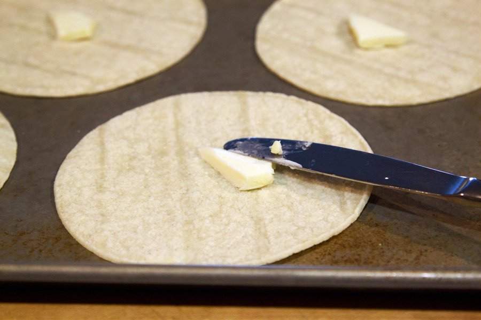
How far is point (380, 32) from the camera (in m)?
0.642
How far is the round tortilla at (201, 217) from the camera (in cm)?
56.4
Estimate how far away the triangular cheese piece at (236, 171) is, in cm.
56.1
